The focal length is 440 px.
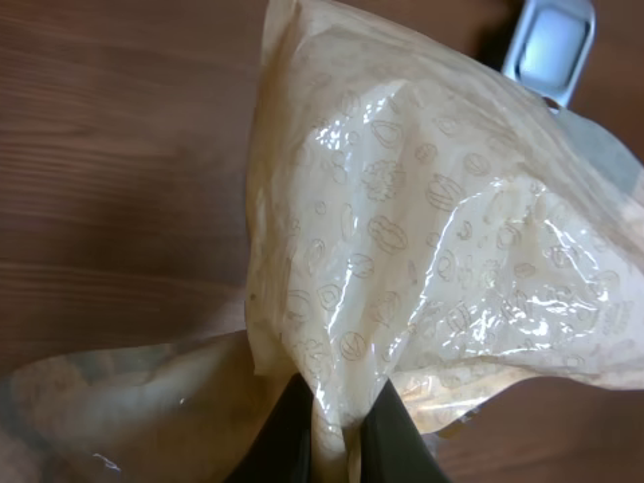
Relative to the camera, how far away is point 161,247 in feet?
1.340

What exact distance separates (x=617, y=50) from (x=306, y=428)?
0.723m

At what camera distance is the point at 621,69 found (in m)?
0.588

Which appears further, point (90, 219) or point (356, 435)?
point (90, 219)

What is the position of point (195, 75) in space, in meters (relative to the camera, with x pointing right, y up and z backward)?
(-0.123, 0.161, -0.426)

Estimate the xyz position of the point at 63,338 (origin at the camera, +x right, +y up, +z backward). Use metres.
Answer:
(-0.224, -0.085, -0.382)

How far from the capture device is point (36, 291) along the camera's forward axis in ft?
1.240

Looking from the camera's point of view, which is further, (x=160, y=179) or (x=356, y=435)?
(x=160, y=179)

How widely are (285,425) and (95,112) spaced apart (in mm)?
411

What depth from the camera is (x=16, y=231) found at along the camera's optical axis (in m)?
0.376

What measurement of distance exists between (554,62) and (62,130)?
493 millimetres

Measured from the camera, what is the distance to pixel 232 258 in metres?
0.426

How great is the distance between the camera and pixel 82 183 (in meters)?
0.393

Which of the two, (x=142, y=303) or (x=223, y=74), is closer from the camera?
(x=142, y=303)

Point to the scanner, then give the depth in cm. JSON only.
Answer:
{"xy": [550, 48], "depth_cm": 45.2}

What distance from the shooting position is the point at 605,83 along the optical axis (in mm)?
578

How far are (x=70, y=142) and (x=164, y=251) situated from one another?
12.6 centimetres

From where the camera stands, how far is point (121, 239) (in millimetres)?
399

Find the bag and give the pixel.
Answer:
[466, 255]
